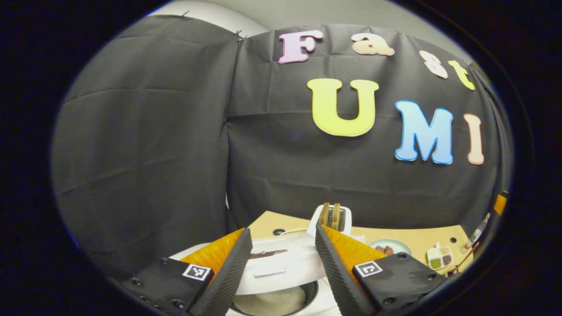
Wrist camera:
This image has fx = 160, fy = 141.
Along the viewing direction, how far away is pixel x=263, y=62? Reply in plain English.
The distance from the camera to pixel x=263, y=62 is 84.2 cm.
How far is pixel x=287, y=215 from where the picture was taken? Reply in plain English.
The z-distance from the camera to pixel x=287, y=215 is 85.0 cm.
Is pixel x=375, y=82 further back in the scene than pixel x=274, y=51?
No
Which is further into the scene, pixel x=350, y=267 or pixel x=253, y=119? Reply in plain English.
Of pixel x=350, y=267 and pixel x=253, y=119, the one farther from the camera is pixel x=253, y=119.
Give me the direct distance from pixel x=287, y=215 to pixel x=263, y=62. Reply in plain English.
Taking depth into account, pixel x=287, y=215 and pixel x=263, y=62 are 111.3 cm apart.
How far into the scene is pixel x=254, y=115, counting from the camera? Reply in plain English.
The range from the camera to pixel x=254, y=115 is 87.9 cm.
